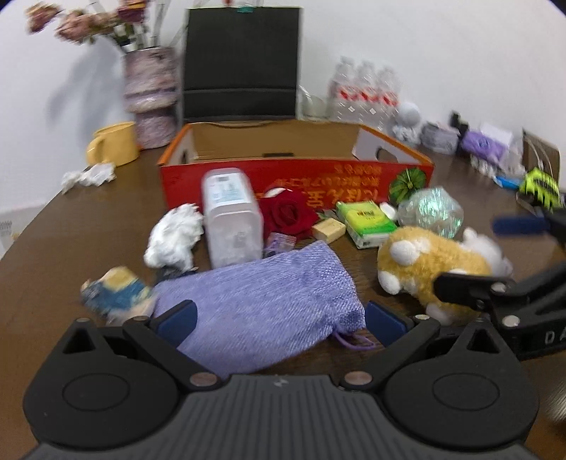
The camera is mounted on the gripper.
Is the point at (496, 134) farther from the camera than the point at (208, 376), or is it the other way around?

point at (496, 134)

Please estimate how far the point at (226, 77) lies from the point at (208, 376). (Unit: inches)

23

From this vantage point, how far off is the point at (269, 16)? (Unit: inches)

16

How far away from the viewer does the point at (90, 339) sit? (Unit: inches)

3

Given 30 inches, is the point at (226, 77) nearer the camera than that?

yes

Is the point at (374, 188) or the point at (237, 304) the nearer one?

point at (237, 304)

